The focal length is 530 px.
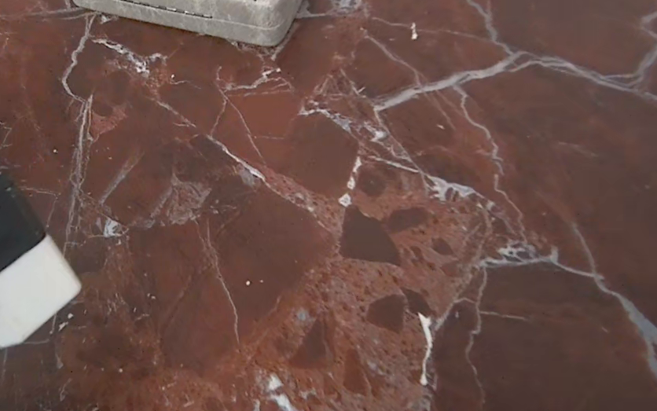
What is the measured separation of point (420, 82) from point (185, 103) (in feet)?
0.43

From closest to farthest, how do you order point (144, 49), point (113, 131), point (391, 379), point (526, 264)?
point (391, 379) < point (526, 264) < point (113, 131) < point (144, 49)

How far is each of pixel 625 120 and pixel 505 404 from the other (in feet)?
0.47

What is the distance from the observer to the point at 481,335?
0.26m

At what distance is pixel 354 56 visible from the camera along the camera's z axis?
1.058ft

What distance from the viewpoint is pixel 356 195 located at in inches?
11.10

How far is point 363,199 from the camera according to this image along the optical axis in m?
0.28

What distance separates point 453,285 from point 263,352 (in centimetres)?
8.7

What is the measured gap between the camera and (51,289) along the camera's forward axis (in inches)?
5.88

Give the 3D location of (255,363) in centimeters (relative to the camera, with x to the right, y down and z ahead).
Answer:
(-3.4, 6.4, 24.2)

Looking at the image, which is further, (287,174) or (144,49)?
(144,49)

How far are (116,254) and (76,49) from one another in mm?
152

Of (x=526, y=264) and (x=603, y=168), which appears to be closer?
(x=526, y=264)

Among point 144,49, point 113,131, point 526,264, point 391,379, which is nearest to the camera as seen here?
point 391,379

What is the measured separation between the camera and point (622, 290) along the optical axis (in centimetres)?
26.8

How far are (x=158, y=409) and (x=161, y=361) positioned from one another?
1.9 cm

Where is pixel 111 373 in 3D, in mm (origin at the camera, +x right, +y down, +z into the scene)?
(-98, 73, 234)

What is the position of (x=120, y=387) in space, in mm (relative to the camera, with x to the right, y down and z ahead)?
(-93, 78, 232)

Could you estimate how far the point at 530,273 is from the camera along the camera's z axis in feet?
0.88

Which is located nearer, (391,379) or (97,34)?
(391,379)

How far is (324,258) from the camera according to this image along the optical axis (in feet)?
0.87

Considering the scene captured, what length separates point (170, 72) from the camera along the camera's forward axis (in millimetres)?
316

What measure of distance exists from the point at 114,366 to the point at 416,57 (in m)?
0.22
